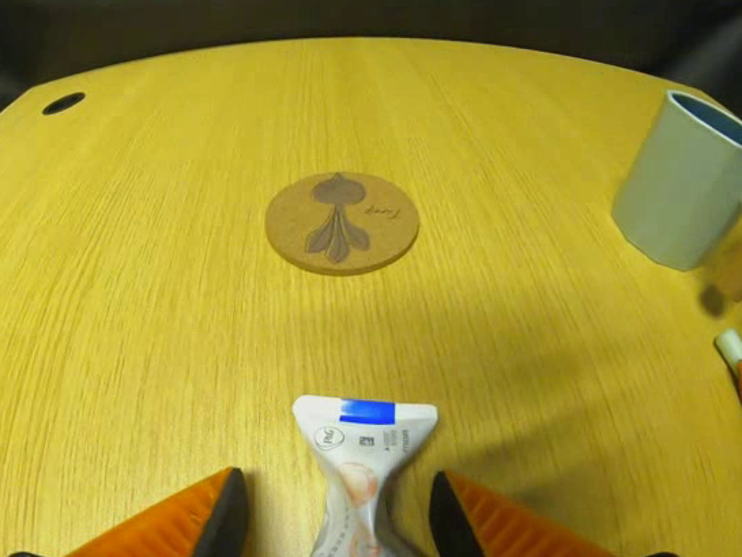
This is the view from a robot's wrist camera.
> How much distance separates the camera from the round wooden coaster, in centimeters?
It's roughly 21.1cm from the lens.
> What does the round wooden coaster measure across, in centimeters?
It measures about 7.6cm.
> depth from camera for the cup
Report lengths in centimeters.
It's 18.8cm away.
